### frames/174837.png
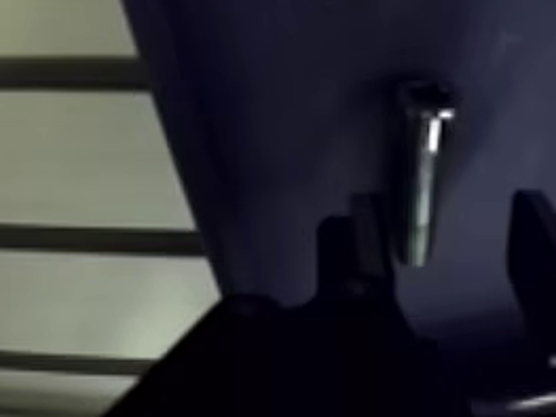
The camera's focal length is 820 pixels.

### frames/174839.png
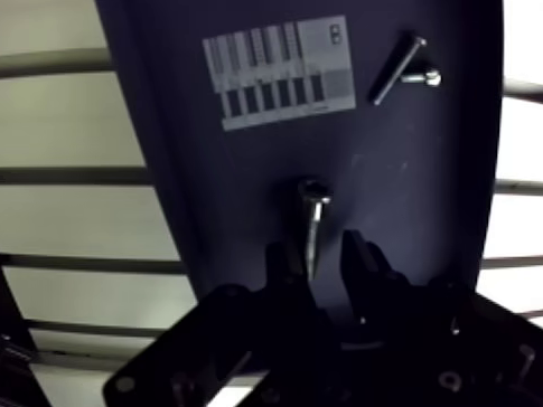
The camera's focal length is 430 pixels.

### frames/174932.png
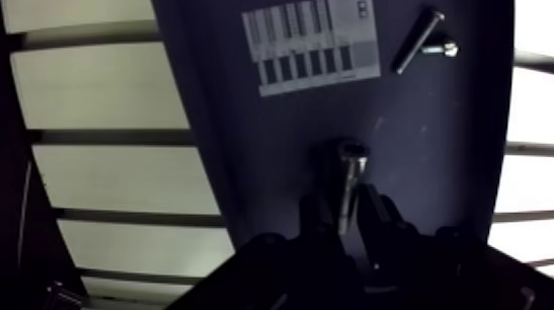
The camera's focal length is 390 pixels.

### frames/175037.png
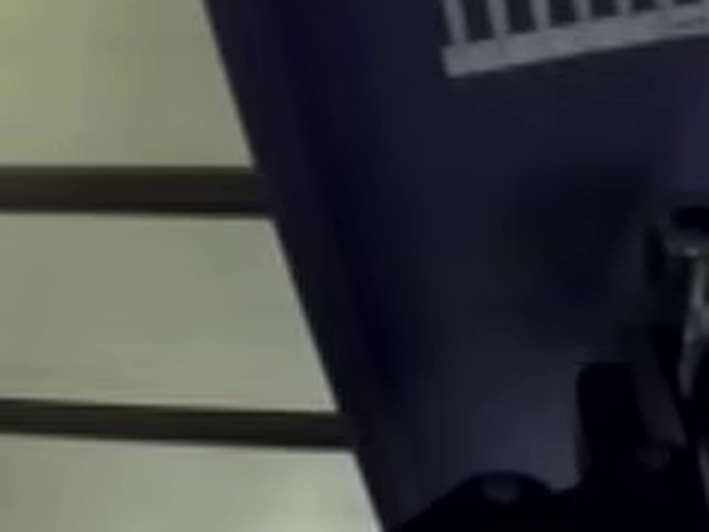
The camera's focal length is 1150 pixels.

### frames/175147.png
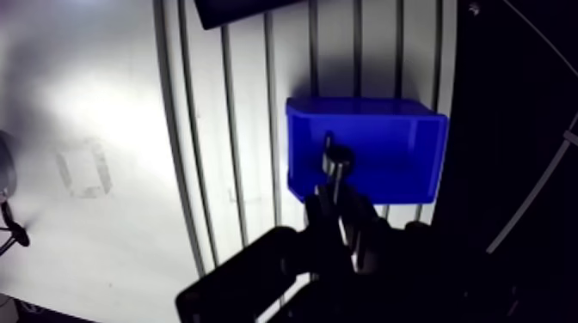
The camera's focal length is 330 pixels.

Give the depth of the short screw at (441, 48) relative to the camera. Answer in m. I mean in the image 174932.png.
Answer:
0.143m
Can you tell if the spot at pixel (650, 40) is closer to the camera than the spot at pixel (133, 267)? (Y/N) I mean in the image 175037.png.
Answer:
Y
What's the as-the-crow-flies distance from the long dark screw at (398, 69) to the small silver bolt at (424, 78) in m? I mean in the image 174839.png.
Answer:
0.011m
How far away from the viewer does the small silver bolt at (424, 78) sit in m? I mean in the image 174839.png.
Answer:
0.147m
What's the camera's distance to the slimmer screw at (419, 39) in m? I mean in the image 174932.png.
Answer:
0.143m
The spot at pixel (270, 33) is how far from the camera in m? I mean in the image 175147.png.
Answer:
0.356m
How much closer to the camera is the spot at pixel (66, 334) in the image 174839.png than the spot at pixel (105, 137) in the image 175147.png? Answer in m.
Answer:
0.180m
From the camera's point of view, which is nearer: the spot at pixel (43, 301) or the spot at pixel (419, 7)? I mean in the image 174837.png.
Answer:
The spot at pixel (419, 7)
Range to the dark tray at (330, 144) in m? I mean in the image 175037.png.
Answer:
0.174m
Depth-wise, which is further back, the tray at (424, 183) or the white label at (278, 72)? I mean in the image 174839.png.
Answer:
The tray
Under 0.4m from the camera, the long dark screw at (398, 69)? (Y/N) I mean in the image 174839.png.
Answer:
Y
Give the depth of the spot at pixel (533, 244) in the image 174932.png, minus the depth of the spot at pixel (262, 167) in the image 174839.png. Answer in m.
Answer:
0.060m
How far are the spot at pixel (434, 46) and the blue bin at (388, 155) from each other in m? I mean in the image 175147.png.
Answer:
0.149m
